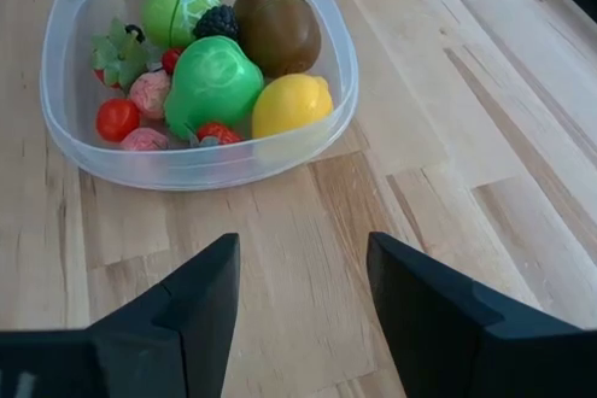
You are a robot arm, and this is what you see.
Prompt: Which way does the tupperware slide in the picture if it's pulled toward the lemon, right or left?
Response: right

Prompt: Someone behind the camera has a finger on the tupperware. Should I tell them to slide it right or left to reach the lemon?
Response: right

